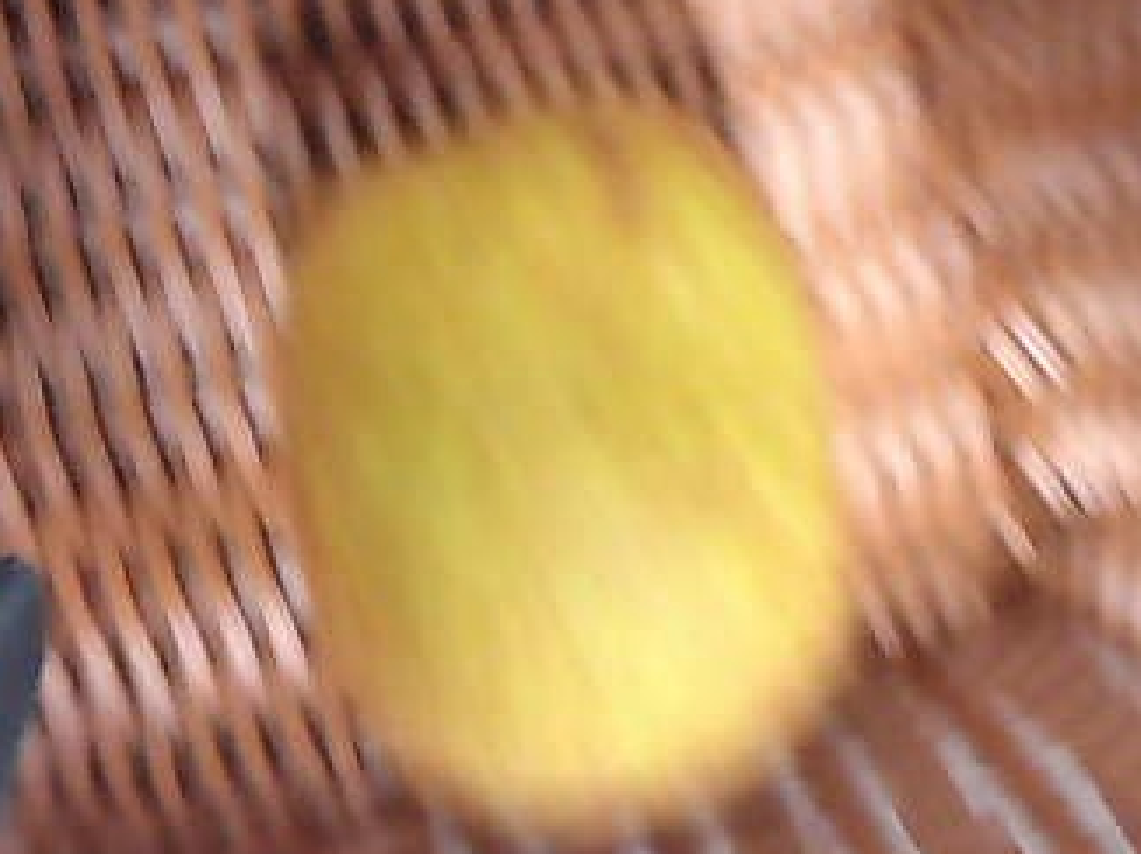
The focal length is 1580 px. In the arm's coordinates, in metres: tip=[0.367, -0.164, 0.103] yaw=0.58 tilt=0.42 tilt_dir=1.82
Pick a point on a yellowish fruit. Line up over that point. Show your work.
Yellowish fruit: at (561, 460)
Going straight down, the gripper lands at: (614, 543)
Gap right in the picture: about -0.005 m
Gap up in the picture: about 0.008 m
Picture right, in the arm's axes = (cos(yaw), sin(yaw)) = (cos(0.58), sin(0.58)) = (0.836, 0.548)
Picture up, in the arm's axes = (-sin(yaw), cos(yaw)) = (-0.548, 0.836)
Move = gap right * picture right + gap up * picture up = -0.005 * (0.836, 0.548) + 0.008 * (-0.548, 0.836) = (-0.009, 0.004) m
Goal = tip + move = (0.367, -0.164) + (-0.009, 0.004) = (0.358, -0.160) m
Distance to move = sqrt((-0.009)^2 + 0.004^2) = 0.010 m
Already lined up (within 0.02 m)? 0.010 < 0.02, so yes
